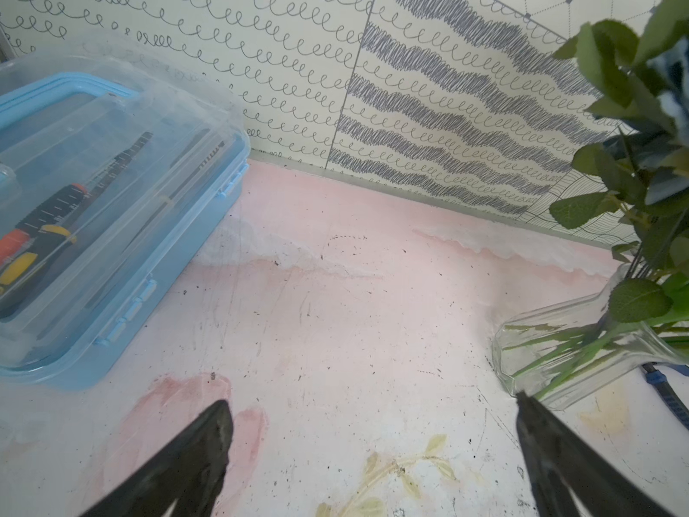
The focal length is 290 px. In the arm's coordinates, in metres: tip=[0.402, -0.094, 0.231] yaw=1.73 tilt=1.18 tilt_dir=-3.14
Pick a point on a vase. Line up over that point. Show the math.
Vase: pixel (554, 361)
Spot straight below the gripper: (289, 471)
Gap right in the picture ~ 0.264 m
Gap up in the picture ~ 0.094 m
Picture right, in the arm's axes = (cos(yaw), sin(yaw)) = (cos(1.73), sin(1.73)) = (-0.159, 0.987)
Picture up, in the arm's axes = (-sin(yaw), cos(yaw)) = (-0.987, -0.159)
Move = gap right * picture right + gap up * picture up = 0.264 * (-0.159, 0.987) + 0.094 * (-0.987, -0.159) = (-0.135, 0.246) m
Target = tip + move = (0.402, -0.094) + (-0.135, 0.246) = (0.267, 0.152) m
Length of the move = sqrt((-0.135)**2 + 0.246**2) = 0.281 m
Lined up already (within 0.02 m)? 0.281 >= 0.02, so no
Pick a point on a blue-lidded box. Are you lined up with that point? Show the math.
Blue-lidded box: pixel (109, 141)
Spot straight below the gripper: (289, 471)
Gap right in the picture ~ -0.198 m
Gap up in the picture ~ 0.198 m
Picture right, in the arm's axes = (cos(yaw), sin(yaw)) = (cos(1.73), sin(1.73)) = (-0.159, 0.987)
Picture up, in the arm's axes = (-sin(yaw), cos(yaw)) = (-0.987, -0.159)
Move = gap right * picture right + gap up * picture up = -0.198 * (-0.159, 0.987) + 0.198 * (-0.987, -0.159) = (-0.164, -0.227) m
Target = tip + move = (0.402, -0.094) + (-0.164, -0.227) = (0.238, -0.321) m
Length of the move = sqrt((-0.164)**2 + (-0.227)**2) = 0.280 m
Lined up (within 0.02 m)? 0.280 >= 0.02, so no
